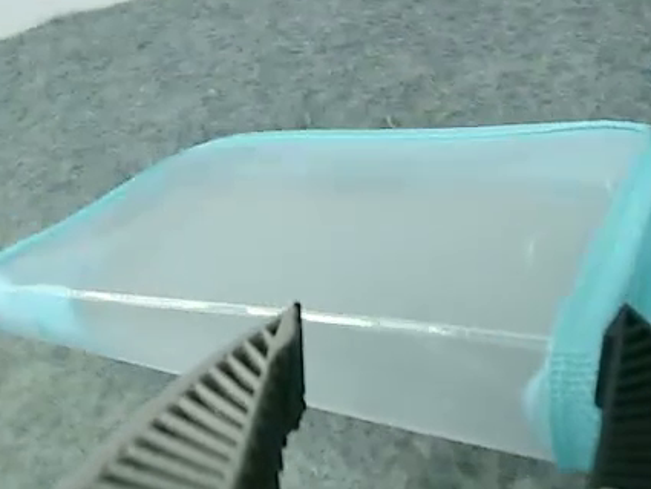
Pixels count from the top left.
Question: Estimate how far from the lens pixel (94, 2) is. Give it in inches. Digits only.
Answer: 15.9

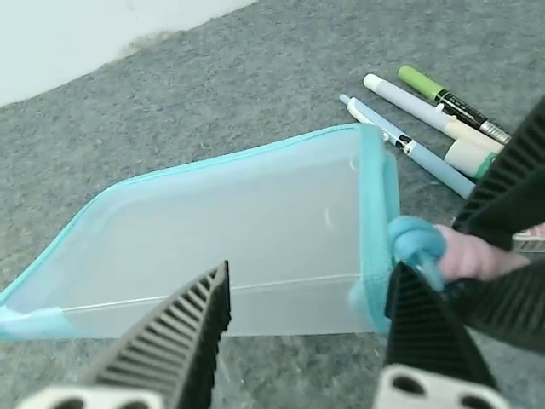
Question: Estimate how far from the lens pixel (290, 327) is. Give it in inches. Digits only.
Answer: 6.6

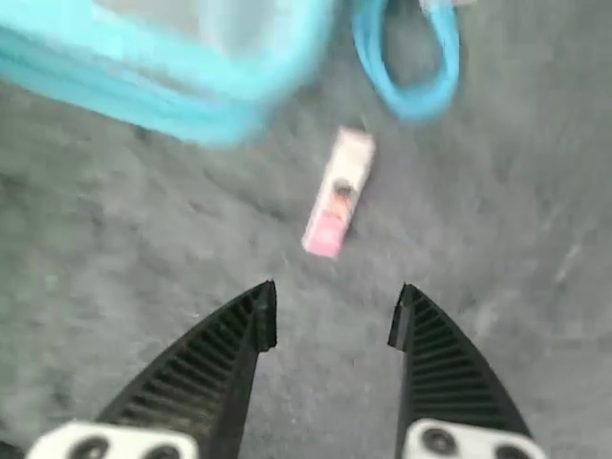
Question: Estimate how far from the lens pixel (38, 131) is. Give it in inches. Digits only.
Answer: 7.7

